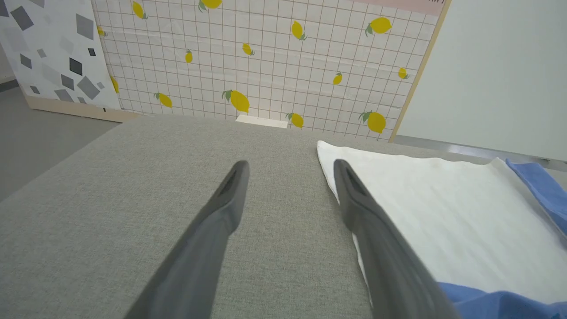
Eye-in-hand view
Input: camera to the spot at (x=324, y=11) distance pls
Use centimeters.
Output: 73.2 cm
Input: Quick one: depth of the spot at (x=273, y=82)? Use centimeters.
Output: 88.7 cm
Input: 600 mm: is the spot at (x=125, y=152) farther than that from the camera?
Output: No
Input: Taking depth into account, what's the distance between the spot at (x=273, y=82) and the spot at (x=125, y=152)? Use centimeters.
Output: 65.8 cm
